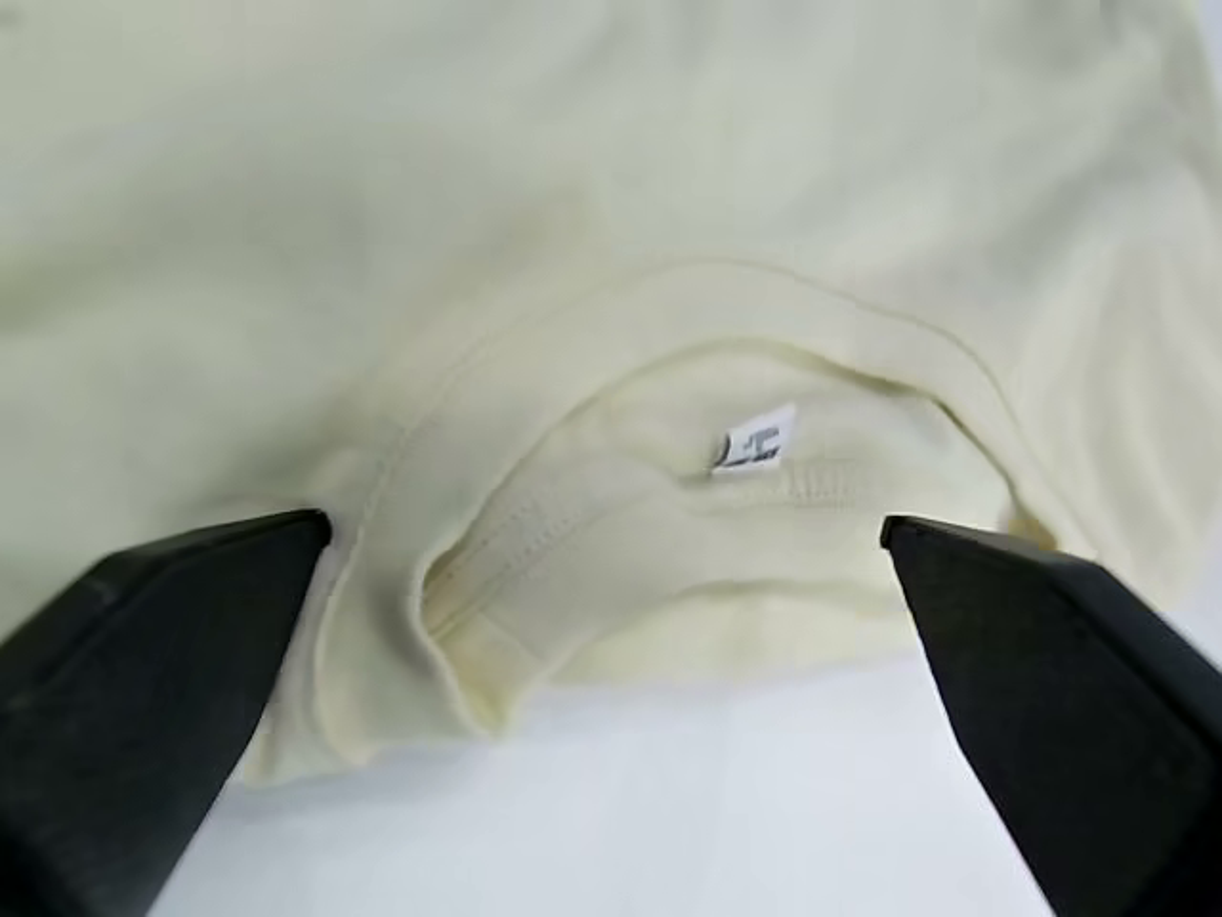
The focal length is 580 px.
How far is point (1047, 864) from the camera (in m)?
0.062
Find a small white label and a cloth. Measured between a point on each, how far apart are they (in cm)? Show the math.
Small white label: pixel (757, 444), depth ≈ 11.8 cm
Cloth: pixel (409, 268), depth ≈ 9.9 cm
Gap in the image plane ≈ 7.0 cm
Depth gap = 11.8 - 9.9 = 1.9 cm
Distance = √(gap in the image plane² + depth gap²) = √(7.0² + 1.9²) = 7.3 cm
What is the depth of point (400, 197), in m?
0.098
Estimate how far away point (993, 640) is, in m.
0.072
